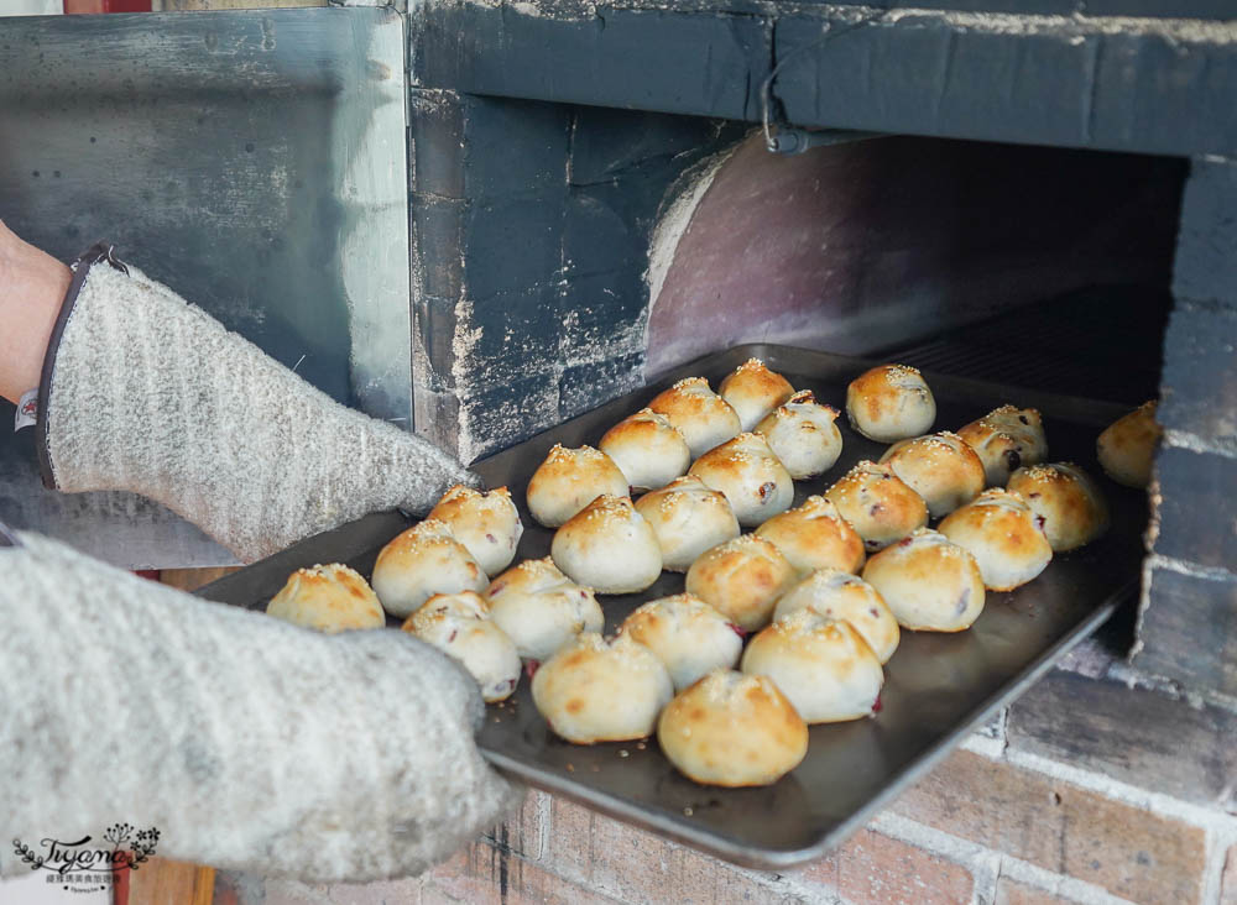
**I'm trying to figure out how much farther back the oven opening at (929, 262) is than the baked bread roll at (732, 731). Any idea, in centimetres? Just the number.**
71

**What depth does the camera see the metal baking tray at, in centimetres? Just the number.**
90

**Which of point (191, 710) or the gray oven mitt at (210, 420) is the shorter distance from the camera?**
point (191, 710)

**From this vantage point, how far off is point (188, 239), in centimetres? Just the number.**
116

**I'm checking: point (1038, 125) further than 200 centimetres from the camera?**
No

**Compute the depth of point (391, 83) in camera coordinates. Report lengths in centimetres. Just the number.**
116

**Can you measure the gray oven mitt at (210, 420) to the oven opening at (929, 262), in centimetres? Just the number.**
69

